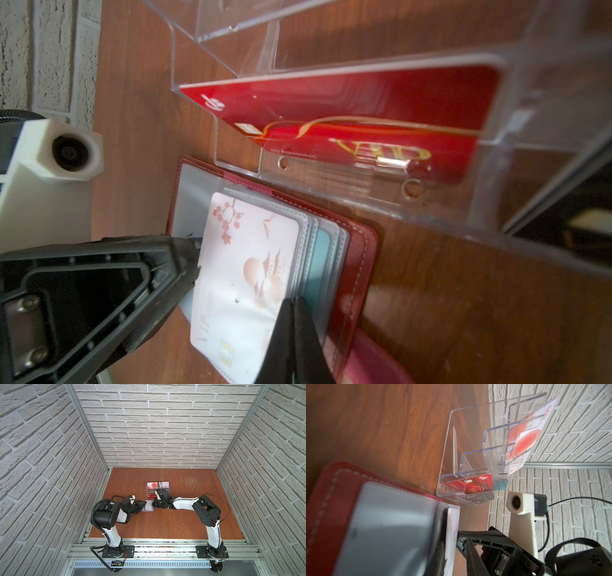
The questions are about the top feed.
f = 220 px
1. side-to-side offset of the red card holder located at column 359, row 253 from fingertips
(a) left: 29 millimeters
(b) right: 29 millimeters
b
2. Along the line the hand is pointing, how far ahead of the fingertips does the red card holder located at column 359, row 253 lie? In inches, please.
0.3 inches
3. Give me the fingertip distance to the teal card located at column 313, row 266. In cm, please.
2.2 centimeters
